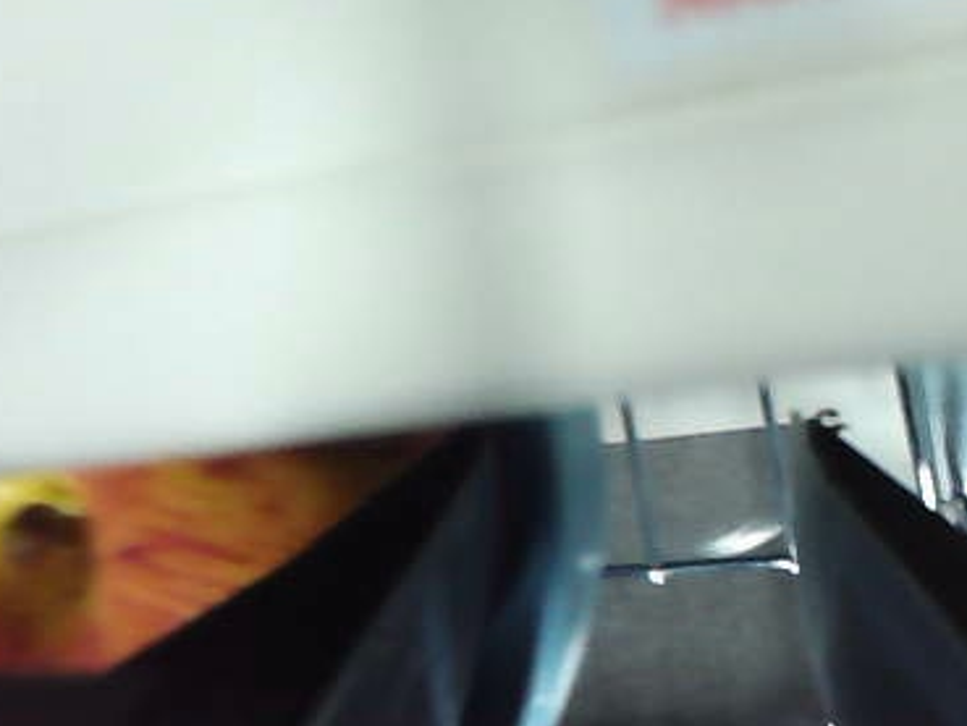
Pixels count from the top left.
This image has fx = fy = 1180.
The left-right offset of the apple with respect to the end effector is 2.8 inches to the left.
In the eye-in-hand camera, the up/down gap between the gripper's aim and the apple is 0.6 inches down.
